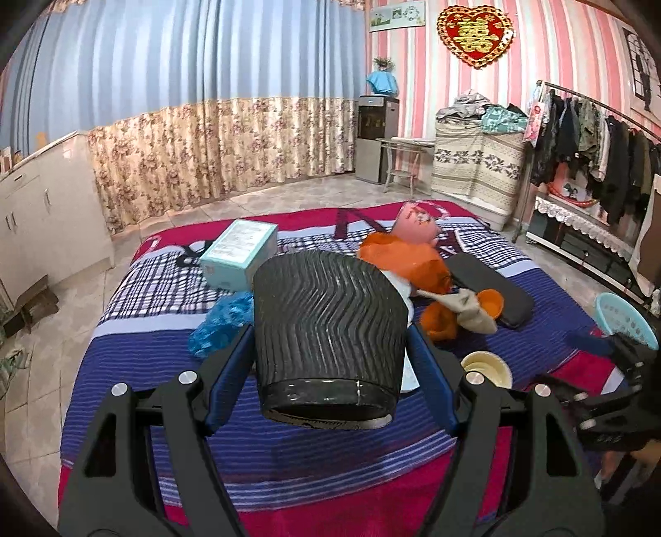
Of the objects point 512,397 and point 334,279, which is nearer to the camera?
point 512,397

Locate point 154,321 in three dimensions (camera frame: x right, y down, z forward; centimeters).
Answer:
(-21.2, 7.1, 24.8)

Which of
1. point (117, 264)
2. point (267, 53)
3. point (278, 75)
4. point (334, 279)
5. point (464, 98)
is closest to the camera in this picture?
point (334, 279)

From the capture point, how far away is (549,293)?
0.30 m

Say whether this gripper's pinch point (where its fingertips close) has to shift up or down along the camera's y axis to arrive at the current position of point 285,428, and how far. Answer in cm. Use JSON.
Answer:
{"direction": "down", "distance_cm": 9.9}

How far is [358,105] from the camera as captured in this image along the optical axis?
2.52m

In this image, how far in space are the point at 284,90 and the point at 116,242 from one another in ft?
6.82

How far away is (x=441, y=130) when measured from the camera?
1.82m

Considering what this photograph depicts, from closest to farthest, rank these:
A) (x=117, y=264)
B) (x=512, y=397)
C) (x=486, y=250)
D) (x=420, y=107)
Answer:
(x=512, y=397) → (x=486, y=250) → (x=117, y=264) → (x=420, y=107)

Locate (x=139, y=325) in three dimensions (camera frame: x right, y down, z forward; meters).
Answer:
(-0.232, 0.076, 0.240)

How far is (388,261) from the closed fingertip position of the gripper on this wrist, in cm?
19.3

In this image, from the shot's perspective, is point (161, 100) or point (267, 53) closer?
point (161, 100)

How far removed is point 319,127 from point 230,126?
0.99m

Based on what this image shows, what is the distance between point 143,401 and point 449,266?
377mm

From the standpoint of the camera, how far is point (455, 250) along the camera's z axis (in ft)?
1.37

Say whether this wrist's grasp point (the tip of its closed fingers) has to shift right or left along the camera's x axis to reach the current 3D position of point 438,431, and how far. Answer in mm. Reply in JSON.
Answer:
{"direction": "right", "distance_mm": 90}

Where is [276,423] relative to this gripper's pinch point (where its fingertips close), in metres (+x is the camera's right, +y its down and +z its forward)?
(-0.044, 0.097, 0.046)

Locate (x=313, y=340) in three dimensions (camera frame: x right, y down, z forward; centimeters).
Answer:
(-0.6, 2.7, 8.8)

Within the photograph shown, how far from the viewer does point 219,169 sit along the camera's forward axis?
6.780 feet

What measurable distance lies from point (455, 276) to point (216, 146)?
89.15 inches

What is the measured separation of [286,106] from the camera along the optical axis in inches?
86.06

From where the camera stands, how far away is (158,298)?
28.2cm

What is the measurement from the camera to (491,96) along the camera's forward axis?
5.415 ft

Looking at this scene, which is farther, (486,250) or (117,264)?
(117,264)

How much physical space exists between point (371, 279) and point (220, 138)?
2346 millimetres

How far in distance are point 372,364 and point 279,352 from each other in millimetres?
34

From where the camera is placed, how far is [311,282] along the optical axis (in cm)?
10.6
